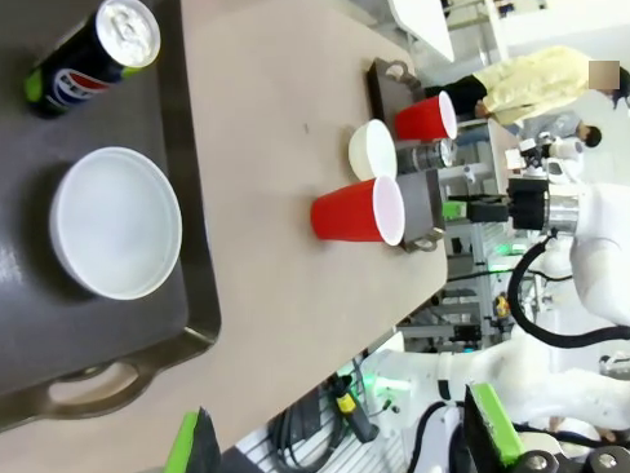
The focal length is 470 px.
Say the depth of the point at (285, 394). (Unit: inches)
It's roughly 23.4 in from the lens.
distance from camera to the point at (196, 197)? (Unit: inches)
17.7 in or so.
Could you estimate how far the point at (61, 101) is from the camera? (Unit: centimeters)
About 31.2 cm from the camera.
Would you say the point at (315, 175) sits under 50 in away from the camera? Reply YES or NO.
YES
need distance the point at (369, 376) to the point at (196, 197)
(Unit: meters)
About 0.719 m.
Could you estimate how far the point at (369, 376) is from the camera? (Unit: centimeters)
102.6 cm, roughly.
